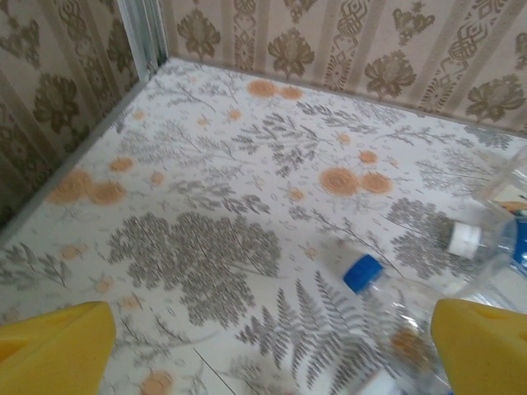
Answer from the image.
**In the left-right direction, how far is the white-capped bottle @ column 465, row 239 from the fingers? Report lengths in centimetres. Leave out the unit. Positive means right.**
+17.5

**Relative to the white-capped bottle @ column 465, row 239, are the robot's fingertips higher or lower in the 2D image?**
Lower

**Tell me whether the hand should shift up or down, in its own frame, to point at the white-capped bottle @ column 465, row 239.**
down

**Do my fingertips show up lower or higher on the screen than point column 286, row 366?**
Higher

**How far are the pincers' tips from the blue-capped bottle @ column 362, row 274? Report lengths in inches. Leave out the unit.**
6.5

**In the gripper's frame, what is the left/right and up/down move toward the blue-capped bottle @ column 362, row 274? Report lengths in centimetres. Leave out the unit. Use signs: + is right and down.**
(+7.0, +8.5)

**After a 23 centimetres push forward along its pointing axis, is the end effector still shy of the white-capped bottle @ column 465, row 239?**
No

